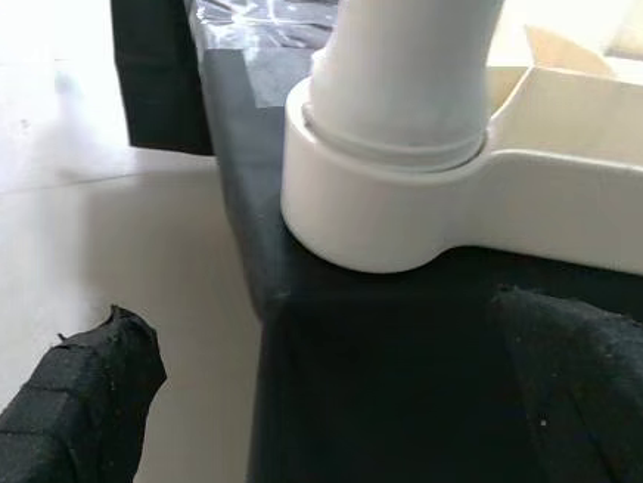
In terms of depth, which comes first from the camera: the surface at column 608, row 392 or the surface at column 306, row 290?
The surface at column 608, row 392.
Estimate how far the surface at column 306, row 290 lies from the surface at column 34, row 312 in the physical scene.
33.6 in.
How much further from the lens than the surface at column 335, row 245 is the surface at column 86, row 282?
30.2 in.
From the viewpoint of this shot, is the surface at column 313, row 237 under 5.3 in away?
No.
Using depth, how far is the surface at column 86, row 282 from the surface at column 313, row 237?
33.7 in.
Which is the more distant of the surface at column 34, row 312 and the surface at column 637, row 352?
The surface at column 34, row 312.
